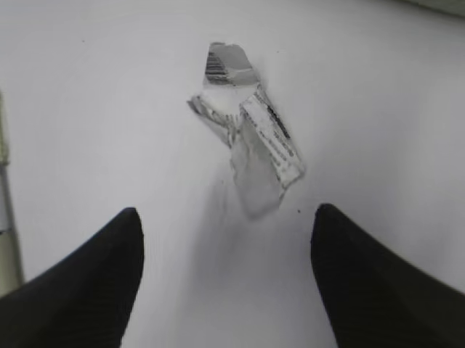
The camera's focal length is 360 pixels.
**The distance from the gripper fingertips to the waste paper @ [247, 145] is what, in metres? Number only.**
0.064

